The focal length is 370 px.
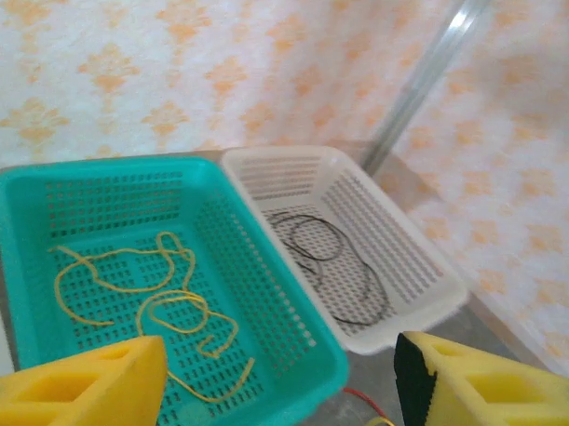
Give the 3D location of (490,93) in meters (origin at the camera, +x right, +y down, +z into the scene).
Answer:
(0.355, -0.207, 0.639)

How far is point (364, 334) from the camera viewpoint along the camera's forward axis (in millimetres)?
517

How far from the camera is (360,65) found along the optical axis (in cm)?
60.1

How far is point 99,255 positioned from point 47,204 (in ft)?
0.28

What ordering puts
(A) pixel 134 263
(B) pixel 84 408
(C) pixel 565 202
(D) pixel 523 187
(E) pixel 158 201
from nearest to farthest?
(B) pixel 84 408
(A) pixel 134 263
(E) pixel 158 201
(C) pixel 565 202
(D) pixel 523 187

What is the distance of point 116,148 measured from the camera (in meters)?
0.45

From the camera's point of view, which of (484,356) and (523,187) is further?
(523,187)

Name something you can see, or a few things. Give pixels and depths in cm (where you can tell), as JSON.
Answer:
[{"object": "yellow cable", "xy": [159, 299]}, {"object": "teal basket", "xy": [288, 299], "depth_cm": 41.3}]

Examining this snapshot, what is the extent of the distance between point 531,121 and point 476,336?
367 millimetres

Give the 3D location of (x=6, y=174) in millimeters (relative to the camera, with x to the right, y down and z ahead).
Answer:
(-294, -41, 376)

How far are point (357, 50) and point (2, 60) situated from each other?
17.98 inches

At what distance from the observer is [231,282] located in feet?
1.58

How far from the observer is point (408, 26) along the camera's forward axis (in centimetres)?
59.6

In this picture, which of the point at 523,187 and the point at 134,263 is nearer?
the point at 134,263

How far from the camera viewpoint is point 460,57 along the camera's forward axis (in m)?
0.67

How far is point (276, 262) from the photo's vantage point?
427mm

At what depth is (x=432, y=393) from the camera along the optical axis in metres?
0.07

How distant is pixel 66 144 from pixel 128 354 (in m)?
0.41
